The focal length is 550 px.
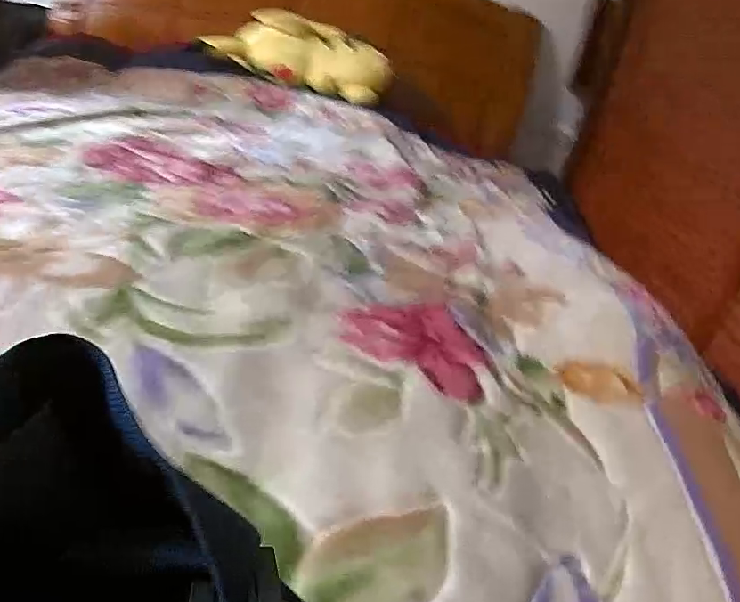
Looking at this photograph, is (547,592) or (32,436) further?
(547,592)

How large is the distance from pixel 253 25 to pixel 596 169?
0.90 m

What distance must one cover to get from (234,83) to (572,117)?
3.405 feet

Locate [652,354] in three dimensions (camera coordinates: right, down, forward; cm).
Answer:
(24.7, 3.2, 43.2)

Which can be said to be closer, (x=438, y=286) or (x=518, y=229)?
(x=438, y=286)

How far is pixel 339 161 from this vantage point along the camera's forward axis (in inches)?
38.60

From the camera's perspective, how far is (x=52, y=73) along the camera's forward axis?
115.6 cm

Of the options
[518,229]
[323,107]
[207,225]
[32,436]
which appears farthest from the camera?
[323,107]

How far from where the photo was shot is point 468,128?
1.55 meters

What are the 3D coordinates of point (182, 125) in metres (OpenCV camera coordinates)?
(-0.326, -0.342, 0.957)

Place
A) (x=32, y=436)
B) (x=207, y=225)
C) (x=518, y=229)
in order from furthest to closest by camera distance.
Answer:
(x=518, y=229) > (x=207, y=225) > (x=32, y=436)

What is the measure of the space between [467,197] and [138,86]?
788 mm

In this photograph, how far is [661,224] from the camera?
0.85 meters

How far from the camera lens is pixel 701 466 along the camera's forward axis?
12.77 inches

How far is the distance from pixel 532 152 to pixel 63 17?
1.48m

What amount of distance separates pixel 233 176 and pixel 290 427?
1.653ft

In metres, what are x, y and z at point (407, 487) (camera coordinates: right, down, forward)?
(0.020, 0.090, 0.260)

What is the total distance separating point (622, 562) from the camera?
25.0 cm

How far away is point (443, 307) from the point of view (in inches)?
18.58

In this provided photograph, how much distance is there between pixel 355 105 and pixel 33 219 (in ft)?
3.46

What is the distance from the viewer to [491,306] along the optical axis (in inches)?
19.66

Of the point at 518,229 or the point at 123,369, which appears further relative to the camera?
the point at 518,229

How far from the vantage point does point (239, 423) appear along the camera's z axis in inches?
10.46
